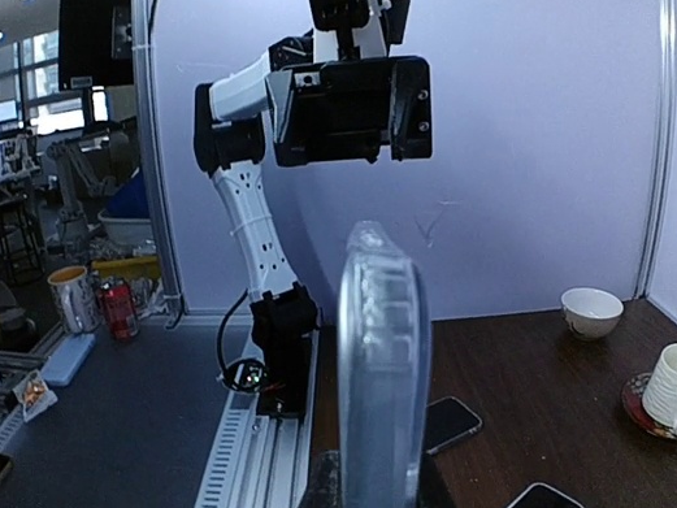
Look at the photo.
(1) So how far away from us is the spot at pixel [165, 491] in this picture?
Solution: 17.8 inches.
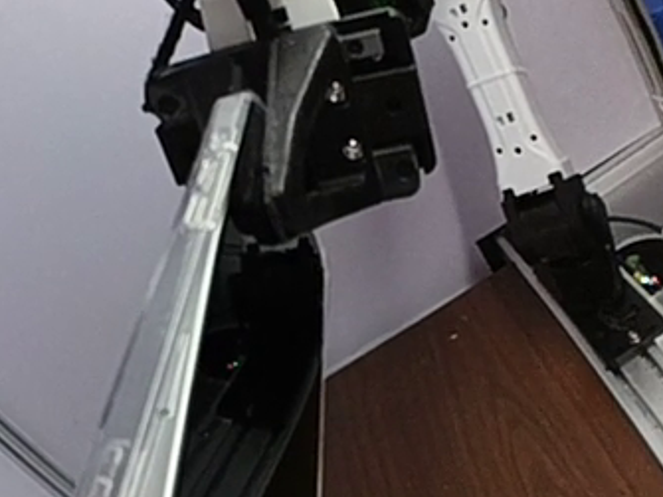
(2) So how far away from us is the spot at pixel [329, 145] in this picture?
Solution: 8.8 inches.
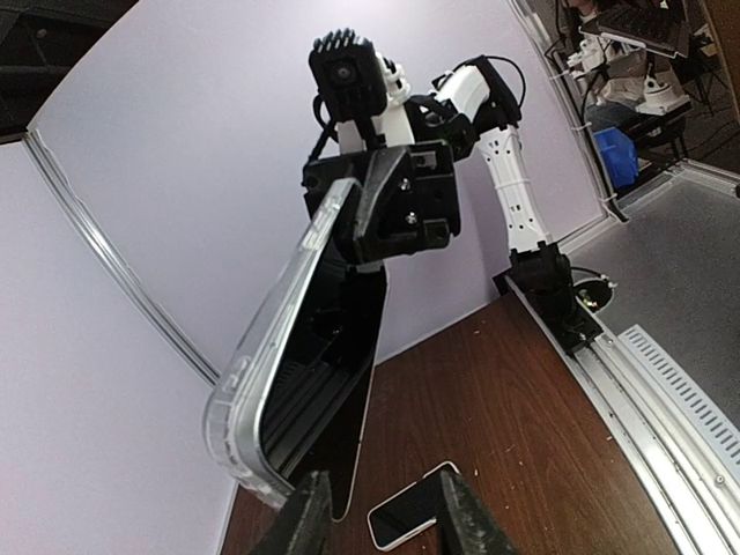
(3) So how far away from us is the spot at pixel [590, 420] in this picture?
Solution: 17.3 inches.
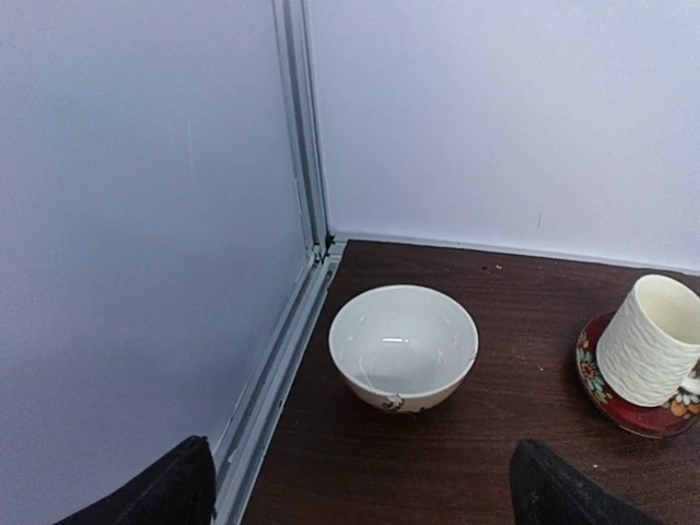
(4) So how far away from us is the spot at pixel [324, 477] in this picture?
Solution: 10.1 inches.
